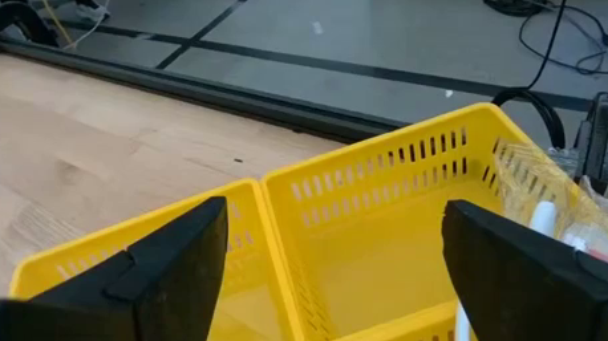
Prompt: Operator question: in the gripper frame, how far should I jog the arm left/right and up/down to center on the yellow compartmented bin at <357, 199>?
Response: right by 3.4 centimeters and down by 8.3 centimeters

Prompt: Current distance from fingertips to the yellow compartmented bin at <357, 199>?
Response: 18.2 centimeters

